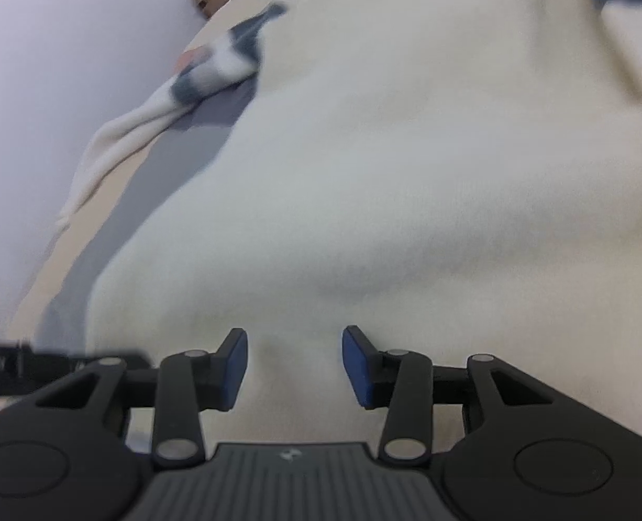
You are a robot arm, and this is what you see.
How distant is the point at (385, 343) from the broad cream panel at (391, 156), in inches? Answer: 3.4
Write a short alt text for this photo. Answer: A black gripper with blue-tipped fingers reaches toward a large piece of cream fabric with grey and tan areas along one side.
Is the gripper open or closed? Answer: The gripper is open, with a clear gap between its two fingers.
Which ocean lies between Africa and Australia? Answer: The Indian Ocean lies between Africa and Australia.
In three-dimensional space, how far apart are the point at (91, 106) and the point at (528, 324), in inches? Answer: 48.1
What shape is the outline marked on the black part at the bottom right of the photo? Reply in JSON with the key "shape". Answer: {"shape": "oval"}
